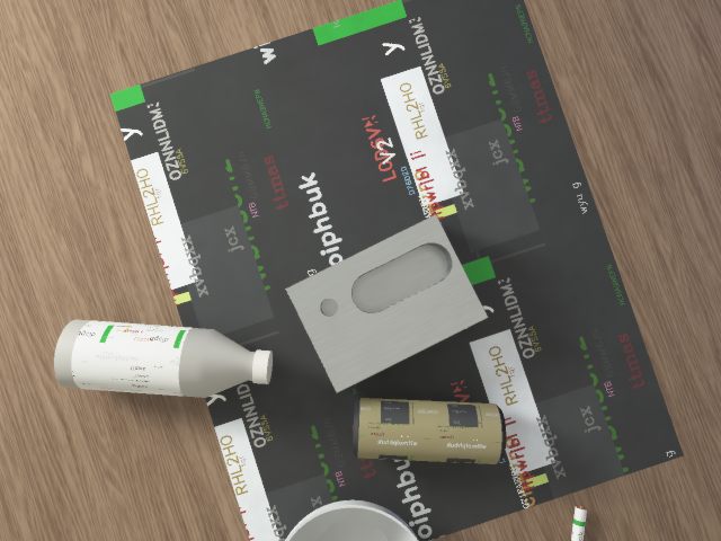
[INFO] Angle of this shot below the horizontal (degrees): 87
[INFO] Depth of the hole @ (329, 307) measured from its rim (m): 0.011
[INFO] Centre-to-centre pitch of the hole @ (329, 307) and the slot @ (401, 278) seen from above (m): 0.069
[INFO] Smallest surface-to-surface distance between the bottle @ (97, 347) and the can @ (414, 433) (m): 0.080
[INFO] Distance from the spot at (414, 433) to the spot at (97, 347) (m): 0.284
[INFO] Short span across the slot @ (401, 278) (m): 0.037
